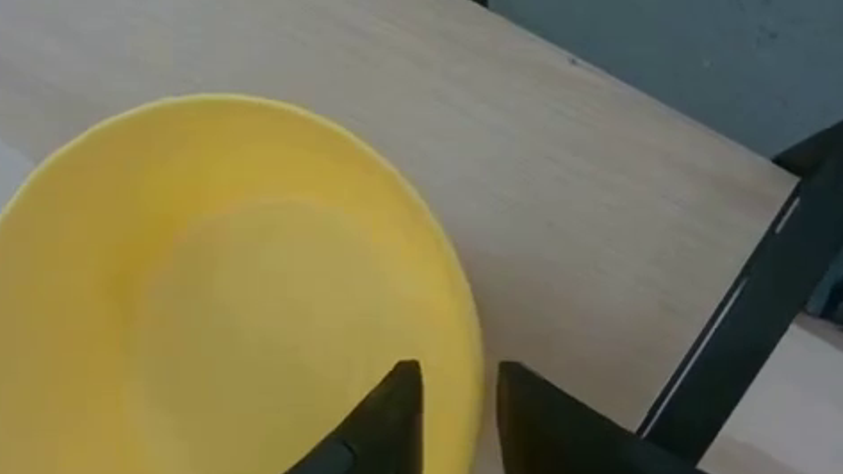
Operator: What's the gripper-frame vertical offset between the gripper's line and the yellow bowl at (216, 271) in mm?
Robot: 2 mm up in the wrist view.
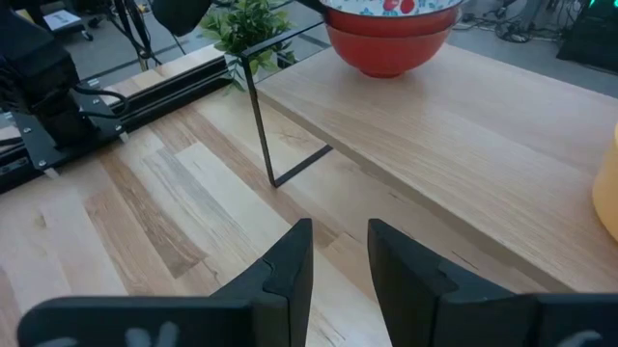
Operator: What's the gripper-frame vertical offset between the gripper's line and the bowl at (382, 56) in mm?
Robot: 57 mm up in the wrist view.
